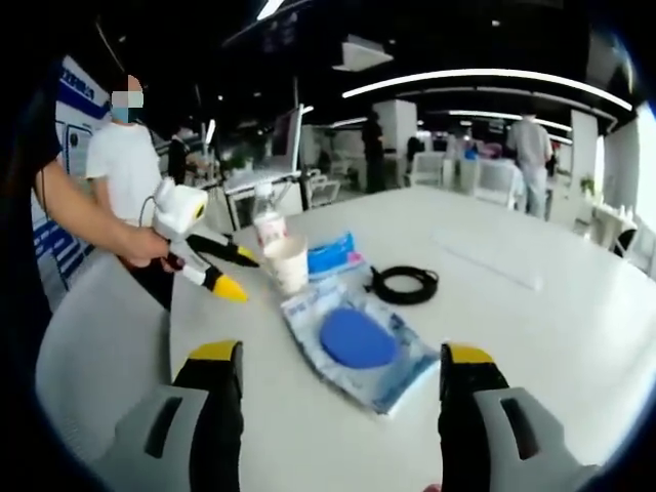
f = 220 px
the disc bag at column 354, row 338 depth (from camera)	9.9 inches
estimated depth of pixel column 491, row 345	8.4 inches
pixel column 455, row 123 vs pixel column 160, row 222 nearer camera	pixel column 160, row 222
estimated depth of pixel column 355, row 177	163.5 inches
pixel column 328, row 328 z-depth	10.6 inches
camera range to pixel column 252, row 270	17.1 inches
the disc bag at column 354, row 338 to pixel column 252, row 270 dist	11.0 inches
